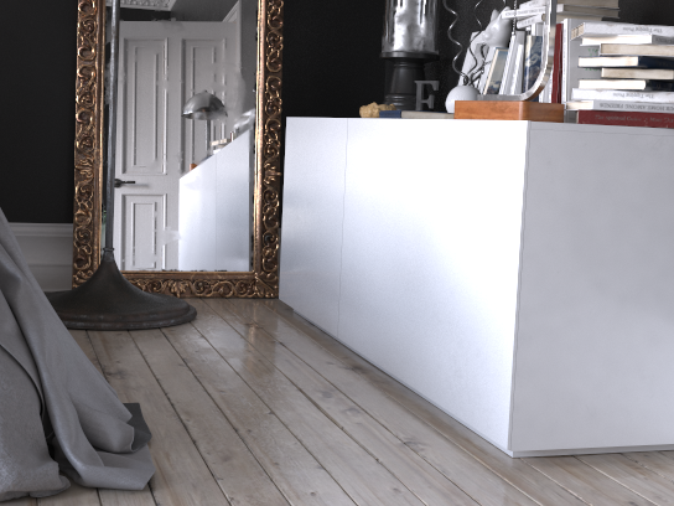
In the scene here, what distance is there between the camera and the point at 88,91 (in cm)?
509

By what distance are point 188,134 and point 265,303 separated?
0.89 m

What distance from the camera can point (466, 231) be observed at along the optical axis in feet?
10.1

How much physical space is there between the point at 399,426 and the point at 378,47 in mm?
2918

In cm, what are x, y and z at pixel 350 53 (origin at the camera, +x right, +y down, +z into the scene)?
(7, -102, 560)

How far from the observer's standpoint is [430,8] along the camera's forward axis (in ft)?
15.5

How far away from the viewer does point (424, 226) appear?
3.38 m

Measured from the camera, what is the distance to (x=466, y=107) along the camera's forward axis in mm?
3119

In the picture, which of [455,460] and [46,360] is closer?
[46,360]

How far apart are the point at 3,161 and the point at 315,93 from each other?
1.57 m

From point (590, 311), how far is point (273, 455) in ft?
2.94

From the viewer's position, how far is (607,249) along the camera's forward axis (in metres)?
2.84

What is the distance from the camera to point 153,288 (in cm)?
523

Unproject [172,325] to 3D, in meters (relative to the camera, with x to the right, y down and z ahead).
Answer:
(-0.68, 0.30, 4.55)

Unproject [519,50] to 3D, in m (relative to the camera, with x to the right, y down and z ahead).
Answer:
(0.58, -0.64, 3.47)

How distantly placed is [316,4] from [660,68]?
294 cm

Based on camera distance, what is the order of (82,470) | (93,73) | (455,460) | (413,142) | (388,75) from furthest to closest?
(388,75), (93,73), (413,142), (455,460), (82,470)

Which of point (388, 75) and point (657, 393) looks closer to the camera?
point (657, 393)

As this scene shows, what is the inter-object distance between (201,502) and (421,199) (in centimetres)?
131

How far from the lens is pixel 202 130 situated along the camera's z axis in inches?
208

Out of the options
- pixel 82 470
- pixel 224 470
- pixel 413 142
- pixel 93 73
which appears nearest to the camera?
pixel 82 470

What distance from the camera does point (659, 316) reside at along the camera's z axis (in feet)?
9.54

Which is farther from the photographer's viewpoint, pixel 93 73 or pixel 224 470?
pixel 93 73
